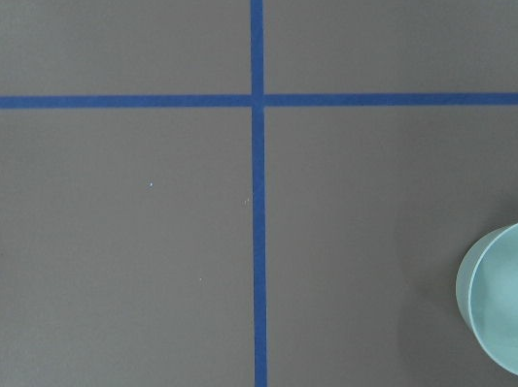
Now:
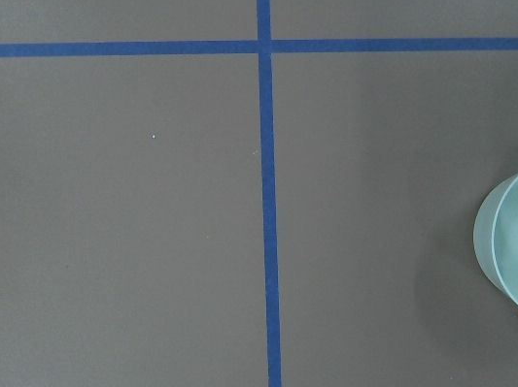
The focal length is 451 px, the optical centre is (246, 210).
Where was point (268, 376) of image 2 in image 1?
out of view
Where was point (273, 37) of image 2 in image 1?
[266, 91]
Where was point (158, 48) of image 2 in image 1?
[156, 100]
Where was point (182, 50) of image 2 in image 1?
[178, 103]
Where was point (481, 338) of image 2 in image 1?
[460, 381]
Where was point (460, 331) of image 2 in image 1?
[440, 374]
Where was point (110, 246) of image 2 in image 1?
[109, 287]
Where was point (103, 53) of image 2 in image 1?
[104, 106]
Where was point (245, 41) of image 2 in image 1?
[239, 95]
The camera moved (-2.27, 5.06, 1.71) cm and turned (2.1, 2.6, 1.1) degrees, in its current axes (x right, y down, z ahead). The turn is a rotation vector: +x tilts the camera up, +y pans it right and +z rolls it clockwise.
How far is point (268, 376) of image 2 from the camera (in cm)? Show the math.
In image 1: out of view, so can't triangulate
Depth ≈ 34.7 cm
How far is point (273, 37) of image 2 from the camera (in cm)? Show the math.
In image 1: (266, 91)
Lens distortion: small
With the camera's turn undone = (266, 91) rotated by (-2.1, -2.6, -1.1) degrees = (243, 108)
Parallax in y = 108 - 37 = 71 px
Pixels from centre = 108 - 210 = -102 px
Depth = (focal length × move down - pixels from centre × move ahead) / parallax = (451 × 5.06 - (-102) × 1.71) / 71 = (2282.06 - (-174.42)) / 71 = 2456.48 / 71 = 34.6 cm
